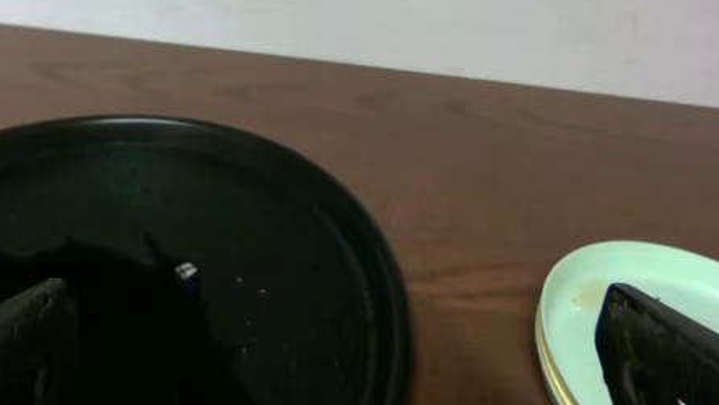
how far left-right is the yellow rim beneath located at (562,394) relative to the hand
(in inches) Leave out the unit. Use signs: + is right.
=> +4.6
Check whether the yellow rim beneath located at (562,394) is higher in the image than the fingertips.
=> no
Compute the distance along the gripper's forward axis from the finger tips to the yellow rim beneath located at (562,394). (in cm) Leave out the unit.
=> 11.5
